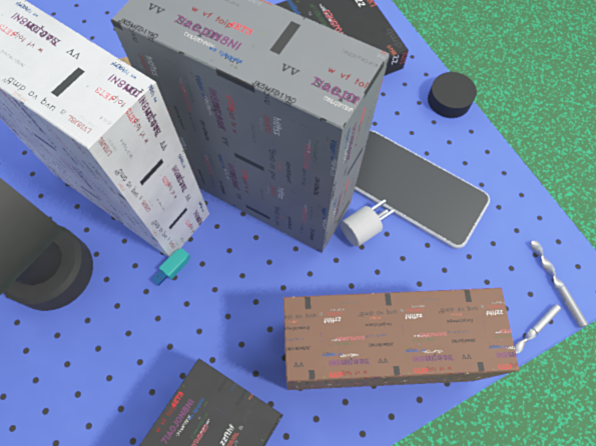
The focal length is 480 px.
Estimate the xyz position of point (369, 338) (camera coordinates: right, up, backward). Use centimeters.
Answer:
(5.1, -8.2, -34.4)

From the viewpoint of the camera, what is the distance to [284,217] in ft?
1.435

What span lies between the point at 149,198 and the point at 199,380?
0.141m

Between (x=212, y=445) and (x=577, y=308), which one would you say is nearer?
(x=212, y=445)

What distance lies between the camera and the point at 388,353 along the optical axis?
0.340 m

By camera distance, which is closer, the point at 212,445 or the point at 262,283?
the point at 212,445

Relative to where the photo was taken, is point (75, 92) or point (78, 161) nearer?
point (75, 92)

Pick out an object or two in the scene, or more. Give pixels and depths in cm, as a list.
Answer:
- phone [420, 191]: 48.7 cm
- plug [171, 266]: 45.0 cm
- cap [452, 94]: 51.9 cm
- box [85, 117]: 28.5 cm

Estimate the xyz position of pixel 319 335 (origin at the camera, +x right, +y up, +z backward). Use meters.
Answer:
(0.015, -0.080, -0.344)

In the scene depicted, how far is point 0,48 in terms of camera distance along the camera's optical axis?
304 millimetres

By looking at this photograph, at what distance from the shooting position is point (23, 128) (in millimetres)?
370

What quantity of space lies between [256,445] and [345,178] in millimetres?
204

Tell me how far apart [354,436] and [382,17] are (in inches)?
17.24

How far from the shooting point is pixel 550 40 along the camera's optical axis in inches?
61.91

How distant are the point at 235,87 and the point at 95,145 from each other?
3.51 inches

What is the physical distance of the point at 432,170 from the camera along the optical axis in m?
0.496

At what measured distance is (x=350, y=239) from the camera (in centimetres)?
46.9

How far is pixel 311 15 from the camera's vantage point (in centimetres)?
54.7
